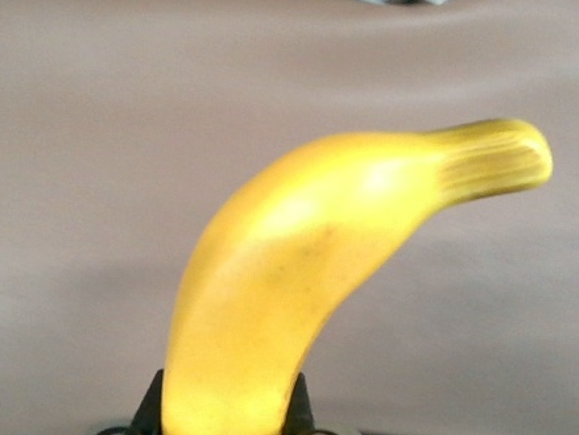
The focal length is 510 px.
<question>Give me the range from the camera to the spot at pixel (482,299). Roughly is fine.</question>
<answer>38 cm</answer>
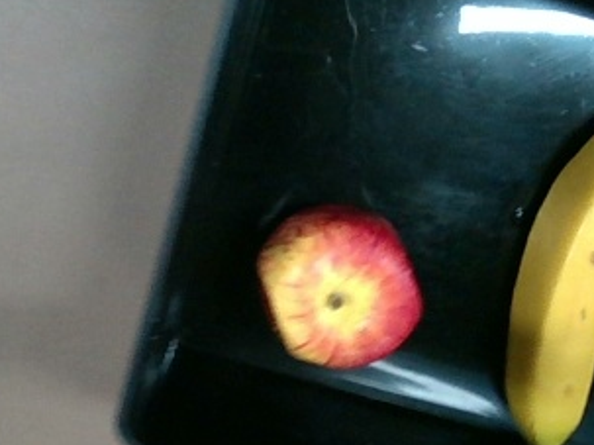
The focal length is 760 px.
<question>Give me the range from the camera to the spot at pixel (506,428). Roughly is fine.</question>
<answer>41 cm</answer>
